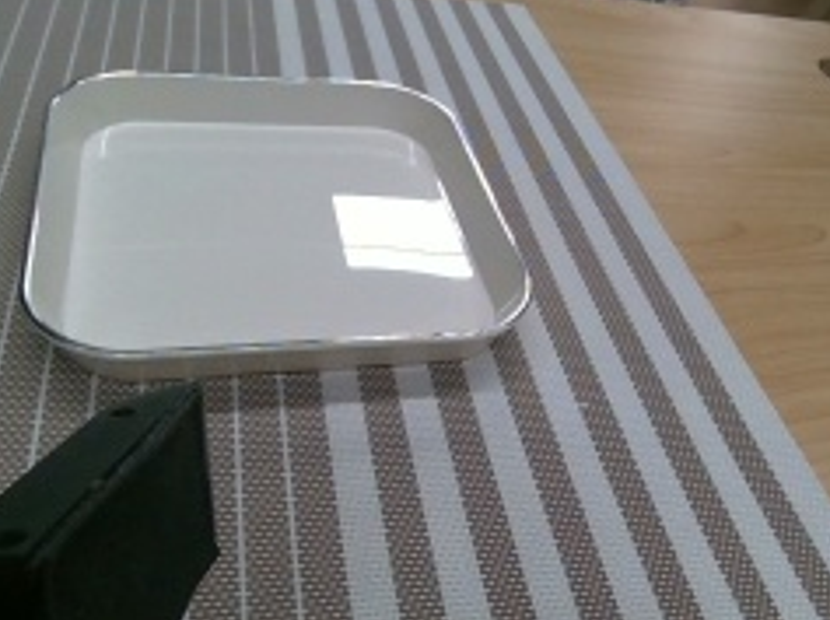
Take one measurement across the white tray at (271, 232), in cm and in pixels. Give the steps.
Real span ≈ 15.4 cm
Opposite edges: (33, 225), (502, 225)
Apparent span = 502 - 33 = 469 px
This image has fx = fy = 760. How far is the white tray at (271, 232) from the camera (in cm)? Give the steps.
Depth = focal length × real span / apparent span = 760 × 15.4 / 469 = 25.0 cm
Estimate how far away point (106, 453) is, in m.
0.07
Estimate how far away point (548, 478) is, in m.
0.22
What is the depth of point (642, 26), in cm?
47.5
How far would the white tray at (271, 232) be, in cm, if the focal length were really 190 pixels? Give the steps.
Depth = focal length × real span / apparent span = 190 × 15.4 / 469 = 6.2 cm
